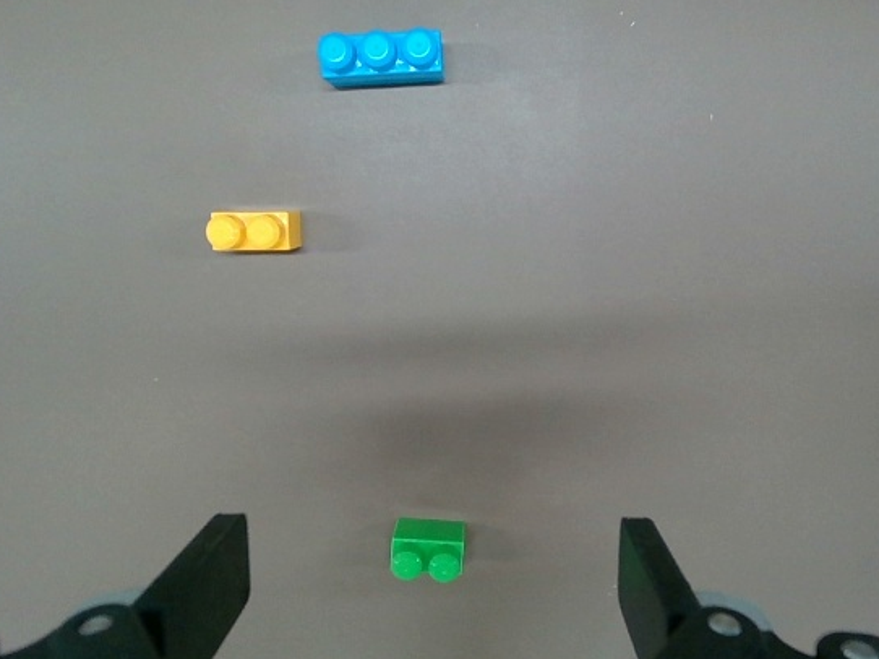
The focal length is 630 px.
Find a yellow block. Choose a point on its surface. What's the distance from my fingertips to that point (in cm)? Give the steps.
Where the fingertips would meet: at (437, 530), depth ~ 16.4 cm
Yellow block: at (268, 229), depth ~ 49.3 cm
Ahead = object depth - fingertip depth = 49.3 - 16.4 = 32.9 cm
Right of the fingertips ~ -15.3 cm
Down from the fingertips ~ -11.2 cm
Distance = sqrt(ahead**2 + right**2 + down**2) = sqrt(32.9**2 + (-15.3)**2 + (-11.2)**2) = 38.0 cm
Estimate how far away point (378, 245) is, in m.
0.546
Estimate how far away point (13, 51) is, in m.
0.518
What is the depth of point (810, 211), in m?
0.547
